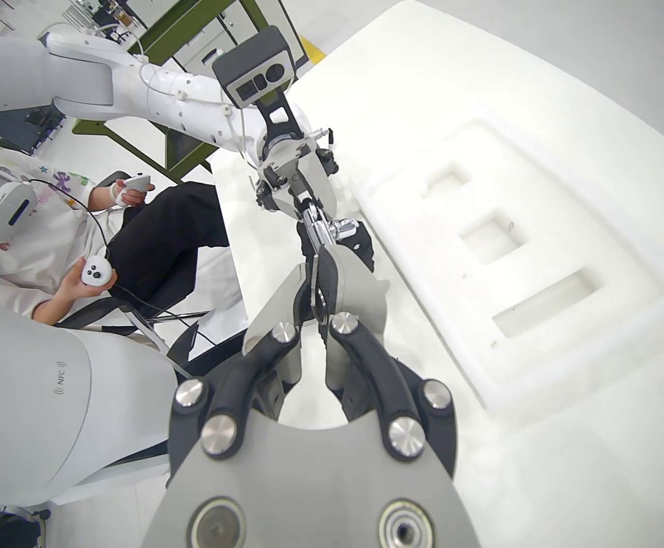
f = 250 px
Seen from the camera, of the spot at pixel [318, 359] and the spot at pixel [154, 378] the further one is the spot at pixel [154, 378].
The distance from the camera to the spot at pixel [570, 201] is 23.8 centimeters.
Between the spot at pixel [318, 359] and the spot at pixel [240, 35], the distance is 204.2 centimeters.
